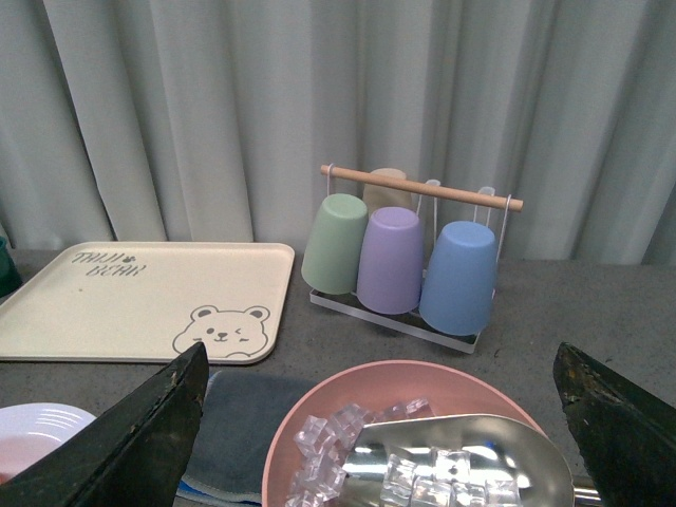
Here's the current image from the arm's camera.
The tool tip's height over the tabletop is 0.29 metres.
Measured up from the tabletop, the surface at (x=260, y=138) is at 0.20 metres.
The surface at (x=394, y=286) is 0.09 metres above the tabletop.
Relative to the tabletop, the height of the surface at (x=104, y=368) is 0.00 metres.
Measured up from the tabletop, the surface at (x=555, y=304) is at 0.00 metres.
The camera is 0.36 metres above the tabletop.
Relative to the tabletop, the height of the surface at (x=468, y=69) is 0.29 metres.
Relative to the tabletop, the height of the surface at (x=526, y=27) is 0.34 metres.
